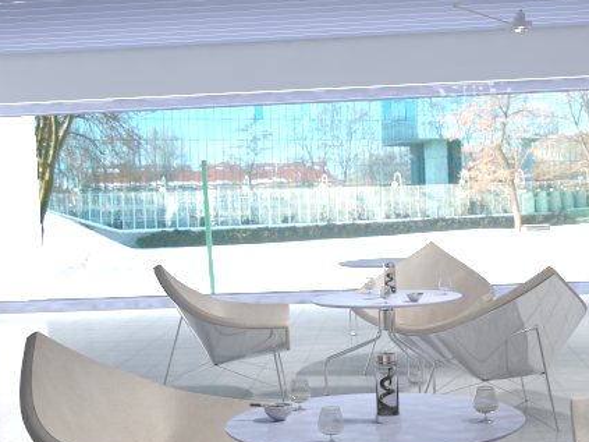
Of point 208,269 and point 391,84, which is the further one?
point 208,269

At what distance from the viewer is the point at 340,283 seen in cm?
1333

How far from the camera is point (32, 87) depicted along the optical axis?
11.7 meters

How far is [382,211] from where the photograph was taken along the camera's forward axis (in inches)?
522

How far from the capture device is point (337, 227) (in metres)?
13.3

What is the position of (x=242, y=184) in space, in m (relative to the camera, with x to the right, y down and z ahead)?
(-0.56, -0.39, 13.38)

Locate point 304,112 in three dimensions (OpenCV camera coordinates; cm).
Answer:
(10, -115, 1329)

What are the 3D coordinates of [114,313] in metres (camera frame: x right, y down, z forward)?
(-1.69, 0.87, 11.60)

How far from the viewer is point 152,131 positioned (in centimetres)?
1343

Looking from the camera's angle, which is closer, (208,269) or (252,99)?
(252,99)

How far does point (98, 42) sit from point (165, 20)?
1.66m

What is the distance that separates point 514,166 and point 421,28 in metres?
2.68

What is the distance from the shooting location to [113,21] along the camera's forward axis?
9.83 metres

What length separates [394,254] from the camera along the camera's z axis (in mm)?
13271

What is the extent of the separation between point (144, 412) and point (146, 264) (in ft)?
31.2

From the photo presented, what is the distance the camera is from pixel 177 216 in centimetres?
1345

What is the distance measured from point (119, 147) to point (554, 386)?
770 cm

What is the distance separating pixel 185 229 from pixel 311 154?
1586 millimetres

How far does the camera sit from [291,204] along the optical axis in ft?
43.8

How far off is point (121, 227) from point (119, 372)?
9.54 metres

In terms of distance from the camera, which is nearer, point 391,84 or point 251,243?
point 391,84
